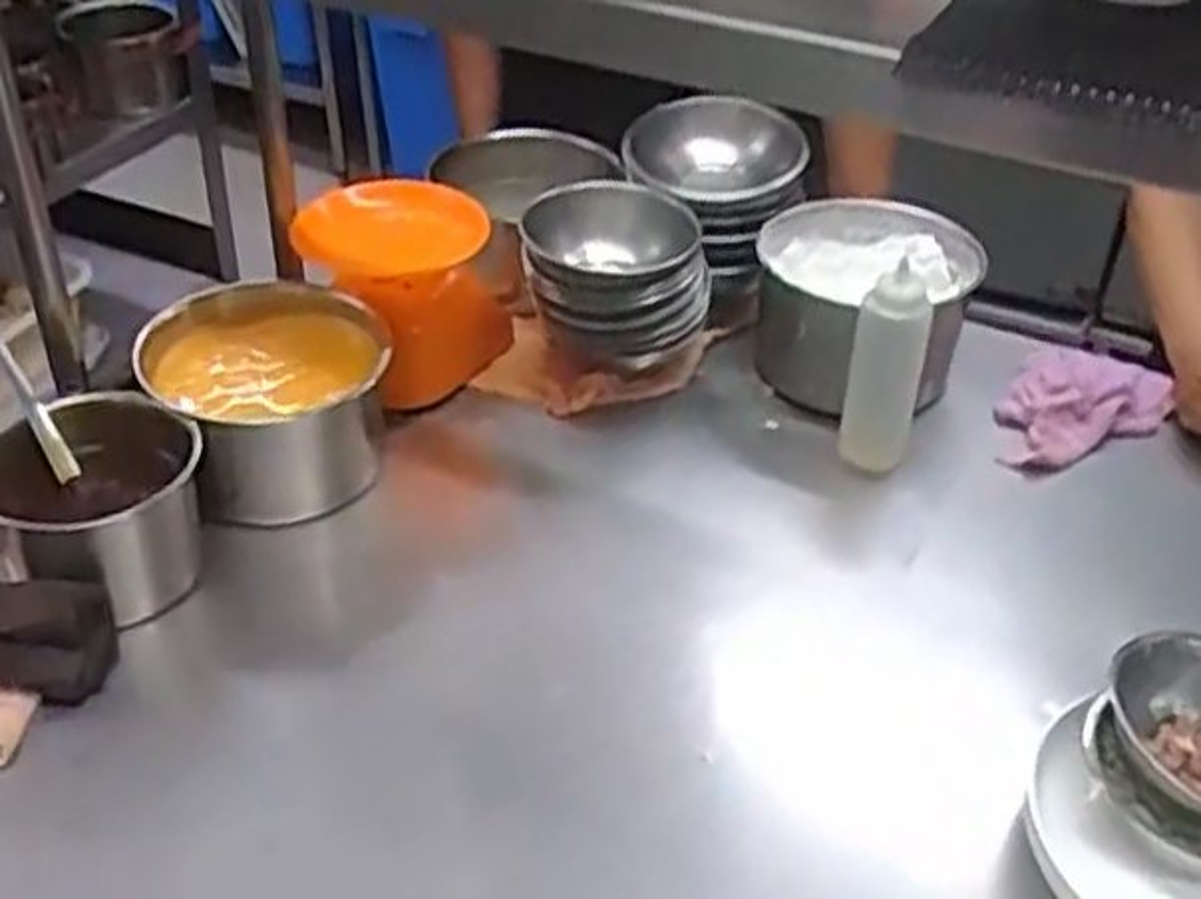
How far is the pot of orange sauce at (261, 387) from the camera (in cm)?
108.4
